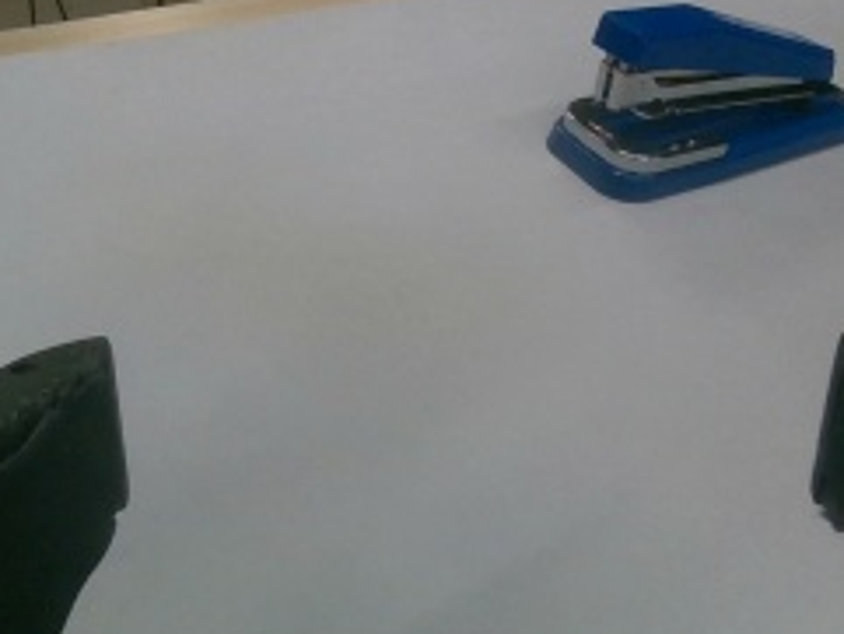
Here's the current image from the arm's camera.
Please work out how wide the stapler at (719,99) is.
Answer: 6.5 centimeters
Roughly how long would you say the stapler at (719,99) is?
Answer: 11.7 centimeters
